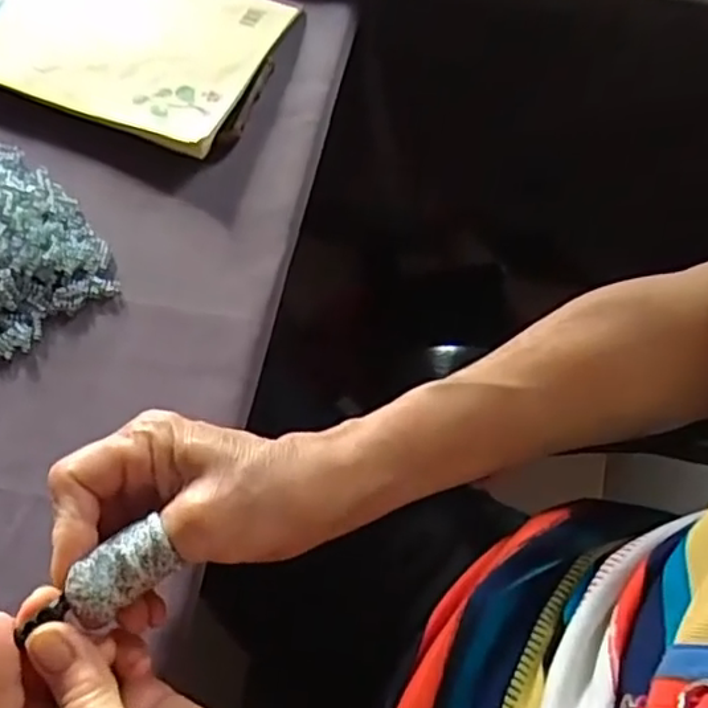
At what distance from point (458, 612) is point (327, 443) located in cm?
12.3

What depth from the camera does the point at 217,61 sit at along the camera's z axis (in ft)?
1.555

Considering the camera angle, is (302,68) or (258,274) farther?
(302,68)

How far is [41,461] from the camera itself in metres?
0.355

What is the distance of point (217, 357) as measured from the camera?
38.7cm

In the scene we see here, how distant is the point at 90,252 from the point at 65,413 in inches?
3.66

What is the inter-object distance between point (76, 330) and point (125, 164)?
112 mm

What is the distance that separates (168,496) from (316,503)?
57 mm

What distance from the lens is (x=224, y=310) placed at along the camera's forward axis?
40.2cm

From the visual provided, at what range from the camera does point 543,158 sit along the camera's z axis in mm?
734

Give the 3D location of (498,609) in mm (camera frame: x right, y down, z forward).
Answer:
(65, 120, 351)

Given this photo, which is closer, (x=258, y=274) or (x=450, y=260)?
(x=258, y=274)

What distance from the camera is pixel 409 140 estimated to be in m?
0.734

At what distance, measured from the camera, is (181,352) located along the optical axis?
0.389 metres

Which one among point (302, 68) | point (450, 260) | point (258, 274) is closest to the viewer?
point (258, 274)

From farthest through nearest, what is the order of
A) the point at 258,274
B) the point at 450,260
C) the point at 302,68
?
the point at 450,260 > the point at 302,68 > the point at 258,274

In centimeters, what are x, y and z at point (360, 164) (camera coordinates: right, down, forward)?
(0.1, -17.7, 77.1)

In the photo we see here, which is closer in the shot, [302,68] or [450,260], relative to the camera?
[302,68]

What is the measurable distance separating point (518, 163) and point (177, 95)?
378 millimetres

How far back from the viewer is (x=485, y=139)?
0.720m

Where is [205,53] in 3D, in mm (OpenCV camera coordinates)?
(-93, -177, 478)

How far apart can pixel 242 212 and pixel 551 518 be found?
9.32 inches

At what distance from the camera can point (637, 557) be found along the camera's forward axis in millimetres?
325
